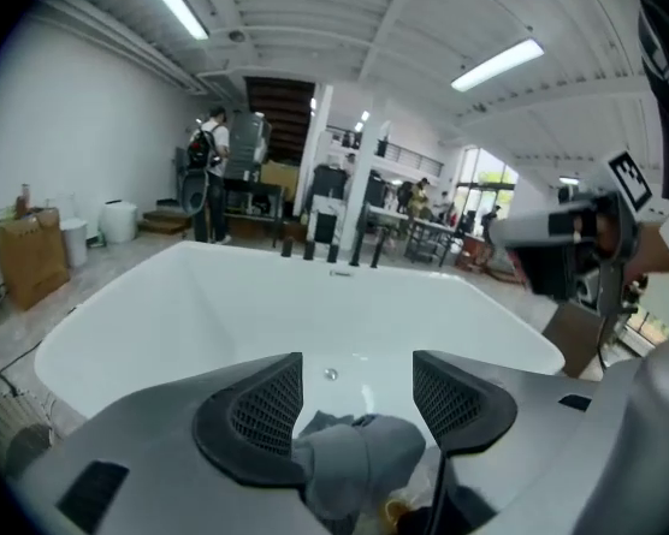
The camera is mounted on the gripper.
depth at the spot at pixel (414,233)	324.4 cm.
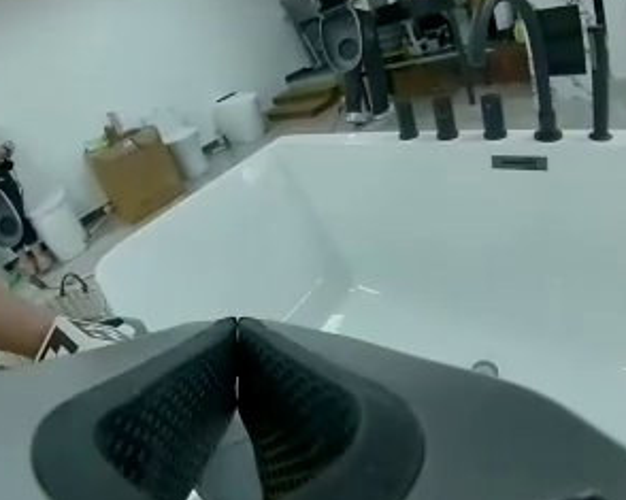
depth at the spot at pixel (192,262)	85.8 cm.
